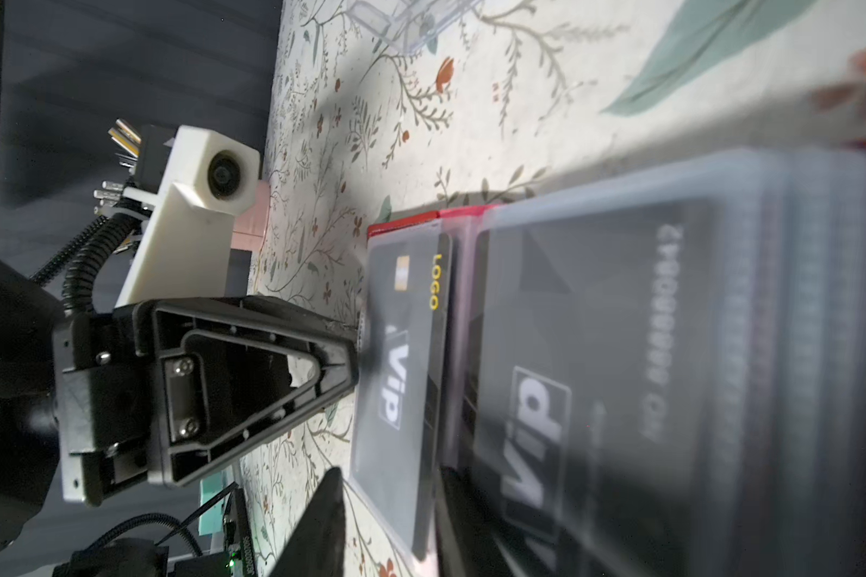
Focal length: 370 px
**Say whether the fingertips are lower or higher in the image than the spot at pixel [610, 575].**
higher

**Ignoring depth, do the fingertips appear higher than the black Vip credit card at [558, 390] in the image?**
no

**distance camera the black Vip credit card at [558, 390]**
67 millimeters

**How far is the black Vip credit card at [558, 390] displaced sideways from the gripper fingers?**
29 millimeters to the right

